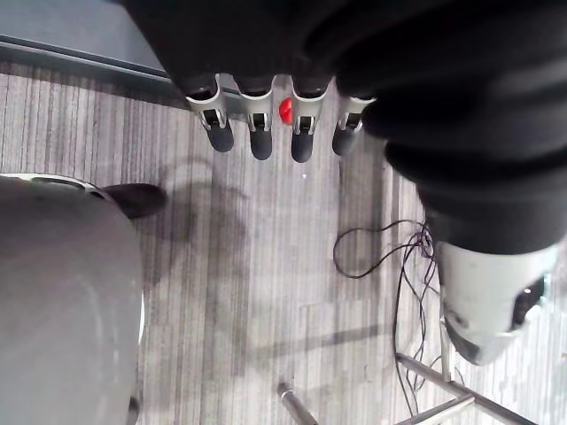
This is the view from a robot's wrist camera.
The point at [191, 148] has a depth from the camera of 58.9 centimeters.
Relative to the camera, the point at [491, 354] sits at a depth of 10.8 centimeters.
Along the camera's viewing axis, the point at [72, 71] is 46.6 centimeters out.
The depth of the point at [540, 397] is 115.6 centimeters.
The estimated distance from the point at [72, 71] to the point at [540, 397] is 191.2 centimeters.
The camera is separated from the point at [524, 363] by 109.5 centimeters.
